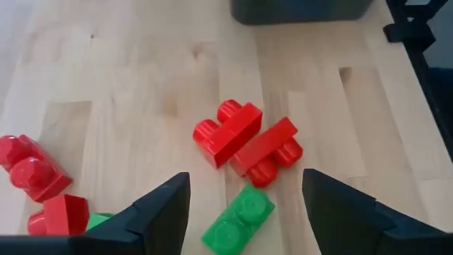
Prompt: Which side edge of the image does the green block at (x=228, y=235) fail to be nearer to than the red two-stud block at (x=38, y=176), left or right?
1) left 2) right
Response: 1)

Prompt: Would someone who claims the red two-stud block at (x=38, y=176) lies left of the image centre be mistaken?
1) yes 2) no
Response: 2)

